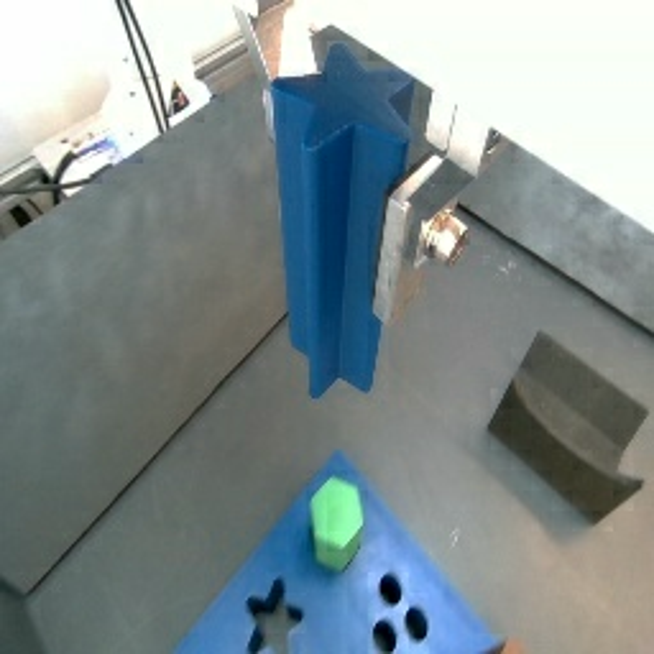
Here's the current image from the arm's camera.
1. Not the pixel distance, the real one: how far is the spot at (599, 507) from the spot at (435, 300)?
25cm
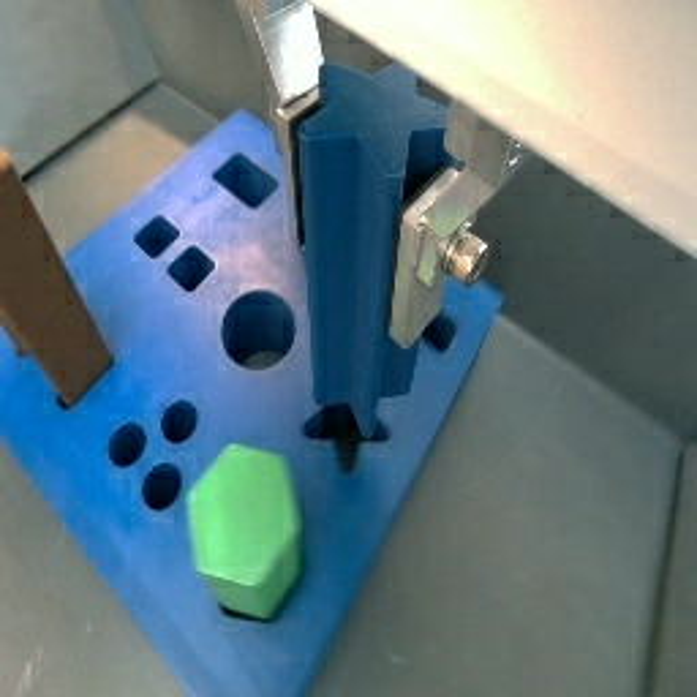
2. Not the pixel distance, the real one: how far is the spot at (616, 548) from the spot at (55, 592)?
33cm
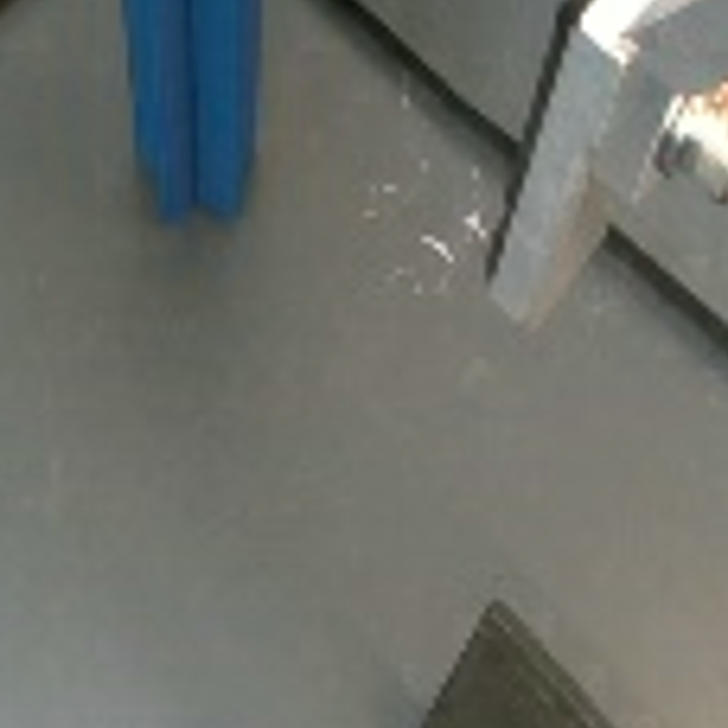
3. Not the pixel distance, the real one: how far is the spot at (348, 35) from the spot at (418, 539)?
16cm
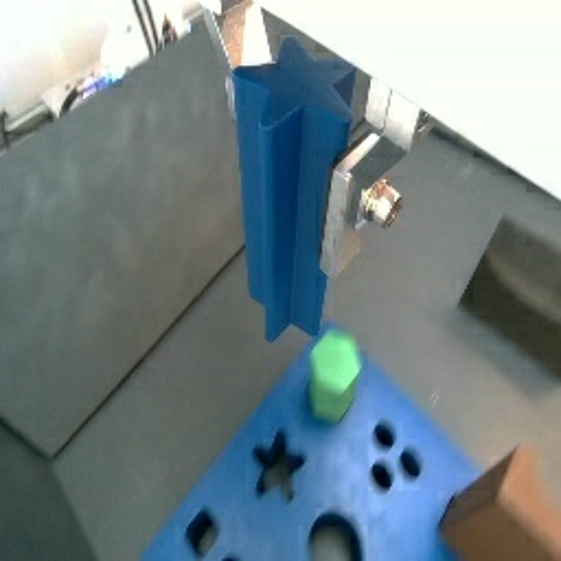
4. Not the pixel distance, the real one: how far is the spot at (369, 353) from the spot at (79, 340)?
32cm
